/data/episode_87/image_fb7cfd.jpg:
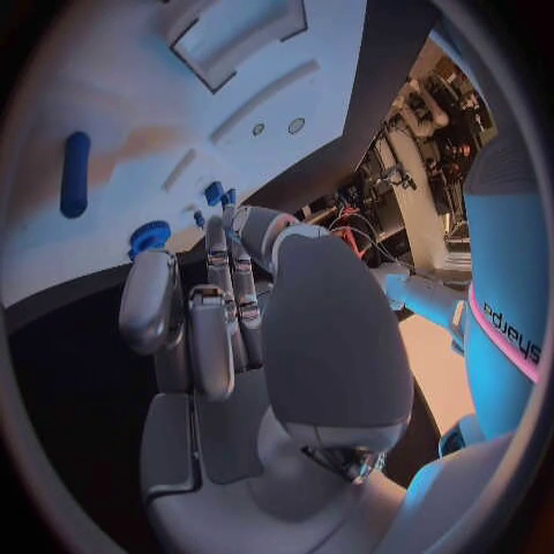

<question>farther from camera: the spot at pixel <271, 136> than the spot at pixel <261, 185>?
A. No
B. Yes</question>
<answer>A</answer>
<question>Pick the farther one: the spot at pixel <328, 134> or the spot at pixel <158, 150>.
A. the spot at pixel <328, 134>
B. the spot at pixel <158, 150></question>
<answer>A</answer>
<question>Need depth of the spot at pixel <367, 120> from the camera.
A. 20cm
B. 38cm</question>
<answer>A</answer>
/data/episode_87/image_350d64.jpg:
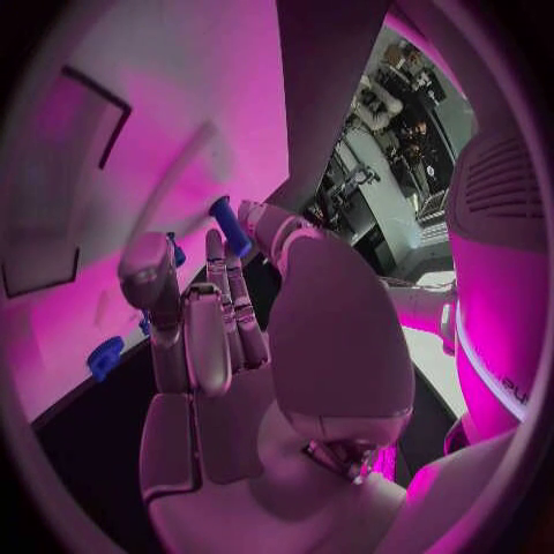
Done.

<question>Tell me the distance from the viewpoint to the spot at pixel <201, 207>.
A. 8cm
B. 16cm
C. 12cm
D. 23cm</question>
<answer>C</answer>
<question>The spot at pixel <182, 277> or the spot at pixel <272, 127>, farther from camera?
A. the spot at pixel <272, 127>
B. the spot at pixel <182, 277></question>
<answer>B</answer>
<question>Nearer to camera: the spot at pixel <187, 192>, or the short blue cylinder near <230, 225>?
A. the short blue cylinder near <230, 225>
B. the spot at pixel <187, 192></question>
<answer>B</answer>
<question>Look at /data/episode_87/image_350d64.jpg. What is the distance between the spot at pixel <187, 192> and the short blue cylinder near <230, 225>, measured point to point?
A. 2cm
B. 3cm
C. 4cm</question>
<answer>C</answer>
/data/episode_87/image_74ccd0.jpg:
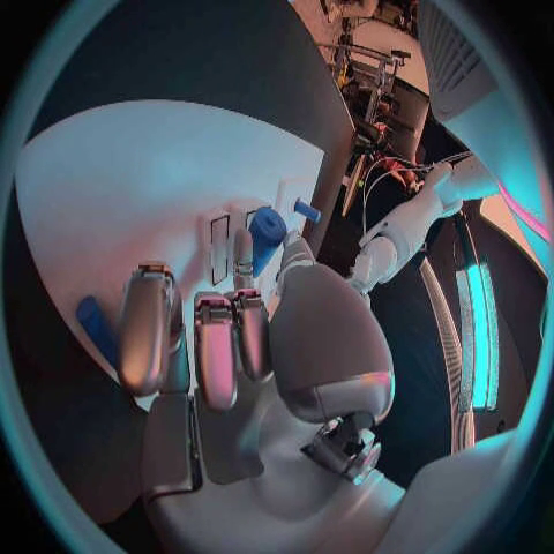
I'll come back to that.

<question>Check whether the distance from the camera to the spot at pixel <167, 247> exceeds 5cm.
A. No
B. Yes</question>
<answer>B</answer>
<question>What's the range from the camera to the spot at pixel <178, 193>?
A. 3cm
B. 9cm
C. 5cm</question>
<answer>B</answer>
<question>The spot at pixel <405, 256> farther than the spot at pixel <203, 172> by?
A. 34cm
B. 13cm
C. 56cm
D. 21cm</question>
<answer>D</answer>
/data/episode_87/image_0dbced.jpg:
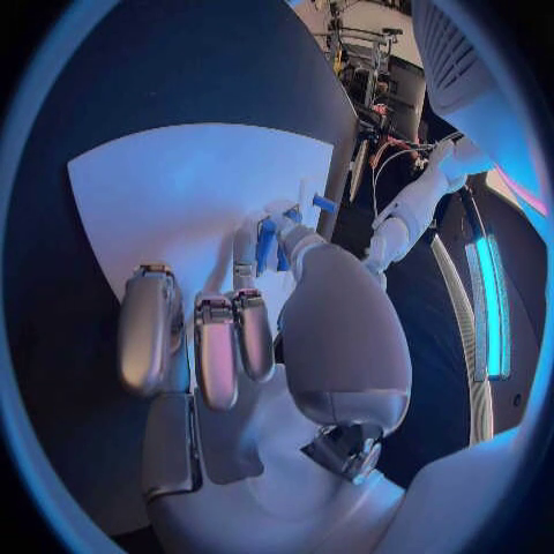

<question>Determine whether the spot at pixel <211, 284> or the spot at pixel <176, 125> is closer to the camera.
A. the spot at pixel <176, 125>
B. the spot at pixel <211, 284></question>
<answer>A</answer>
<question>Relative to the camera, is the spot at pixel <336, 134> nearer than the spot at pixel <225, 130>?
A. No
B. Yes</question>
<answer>A</answer>
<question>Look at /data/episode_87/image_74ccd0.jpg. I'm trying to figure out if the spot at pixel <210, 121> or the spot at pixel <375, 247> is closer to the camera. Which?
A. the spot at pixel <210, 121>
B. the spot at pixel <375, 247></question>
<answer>A</answer>
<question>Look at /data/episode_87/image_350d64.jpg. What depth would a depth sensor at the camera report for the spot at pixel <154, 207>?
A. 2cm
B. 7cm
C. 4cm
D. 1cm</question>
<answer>B</answer>
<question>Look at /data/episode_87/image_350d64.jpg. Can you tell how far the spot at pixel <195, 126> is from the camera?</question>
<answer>6cm</answer>
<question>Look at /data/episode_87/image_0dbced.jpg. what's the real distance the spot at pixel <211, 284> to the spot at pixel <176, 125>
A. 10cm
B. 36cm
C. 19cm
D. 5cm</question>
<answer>A</answer>
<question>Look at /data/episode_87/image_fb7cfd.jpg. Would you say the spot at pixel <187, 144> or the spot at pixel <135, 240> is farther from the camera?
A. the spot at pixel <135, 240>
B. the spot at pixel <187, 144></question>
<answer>A</answer>
